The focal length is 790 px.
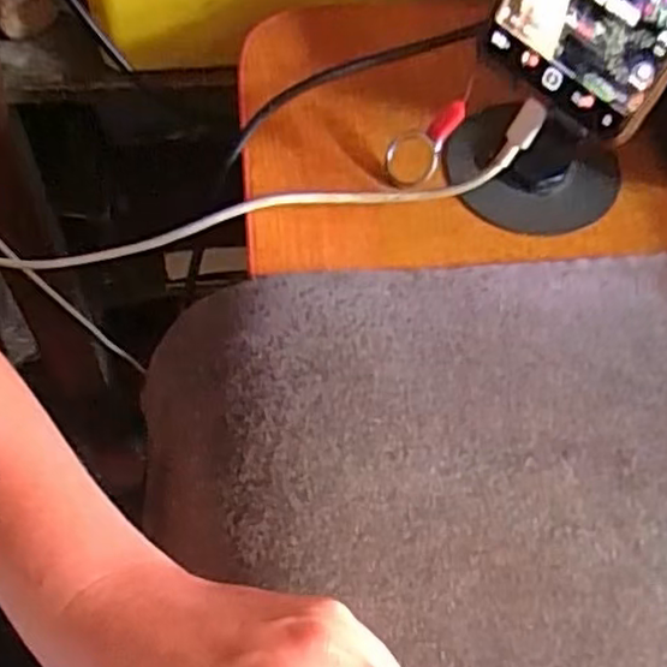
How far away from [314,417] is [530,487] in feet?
0.30

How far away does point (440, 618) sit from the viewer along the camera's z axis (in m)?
0.28

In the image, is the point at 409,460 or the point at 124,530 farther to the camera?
the point at 409,460

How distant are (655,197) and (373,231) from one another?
0.14 metres

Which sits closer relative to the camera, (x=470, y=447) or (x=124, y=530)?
(x=124, y=530)

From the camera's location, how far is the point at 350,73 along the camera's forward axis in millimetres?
420

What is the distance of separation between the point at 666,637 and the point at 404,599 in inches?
3.84

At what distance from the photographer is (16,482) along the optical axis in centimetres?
26.8

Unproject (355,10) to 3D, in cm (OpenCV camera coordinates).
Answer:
(1.0, -16.7, 48.6)

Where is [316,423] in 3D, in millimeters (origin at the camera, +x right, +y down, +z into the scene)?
(-7, 39, 320)

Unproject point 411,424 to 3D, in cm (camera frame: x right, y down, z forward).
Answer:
(3.1, 4.0, 32.2)

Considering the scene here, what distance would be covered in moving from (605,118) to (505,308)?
3.13 inches

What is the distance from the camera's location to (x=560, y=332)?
1.163 ft

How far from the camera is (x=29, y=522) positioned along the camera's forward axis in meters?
0.25

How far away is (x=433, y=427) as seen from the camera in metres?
0.32

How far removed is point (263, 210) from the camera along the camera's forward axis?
0.39m

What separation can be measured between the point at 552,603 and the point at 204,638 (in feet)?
0.46

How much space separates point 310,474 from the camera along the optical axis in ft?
1.00

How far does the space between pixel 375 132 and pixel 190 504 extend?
21.2 centimetres

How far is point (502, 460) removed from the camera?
31.7cm
